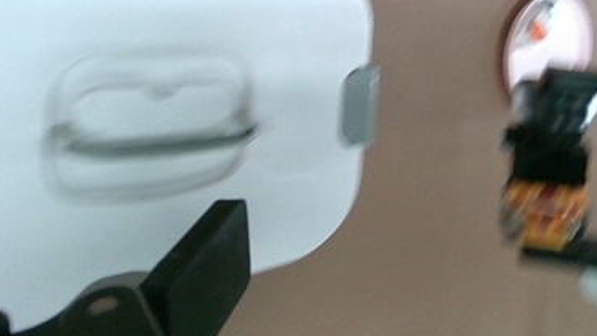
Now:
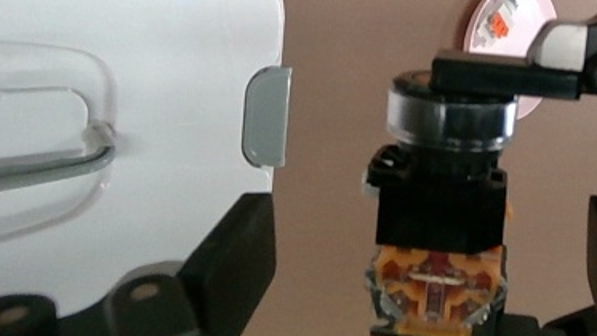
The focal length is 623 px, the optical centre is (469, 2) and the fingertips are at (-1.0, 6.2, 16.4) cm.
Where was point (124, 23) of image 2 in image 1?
[258, 33]
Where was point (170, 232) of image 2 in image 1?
[294, 190]
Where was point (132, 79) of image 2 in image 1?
[264, 75]
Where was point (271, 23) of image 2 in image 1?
[361, 31]
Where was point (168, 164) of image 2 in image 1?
[290, 140]
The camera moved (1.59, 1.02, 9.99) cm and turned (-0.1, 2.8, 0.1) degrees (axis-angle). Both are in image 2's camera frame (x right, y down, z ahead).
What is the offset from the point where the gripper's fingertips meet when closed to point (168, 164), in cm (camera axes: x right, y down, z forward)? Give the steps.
Same point in image 1: (290, 140)
Lens distortion: small
With the camera's turn undone = (290, 140) rotated by (0.1, -2.8, -0.1) degrees = (257, 141)
Parallax in x = 257 - 168 = 89 px
Pixels from centre = 257 - 469 = -212 px
Depth = (focal length * move right - pixels from centre * move ahead) / parallax = (623 * 1.59 - (-212) * 9.99) / 89 = (990.57 - (-2117.88)) / 89 = 3108.45 / 89 = 34.9 cm
Right of the camera: about -17.0 cm
Down from the camera: about 9.2 cm
Offset = (right, down, depth) - fingertips = (-17.0, 9.2, 34.9) - (-1.0, 6.2, 16.4) = (-16.0, 3.0, 18.5) cm
Would the fingertips close on that exact spot? no
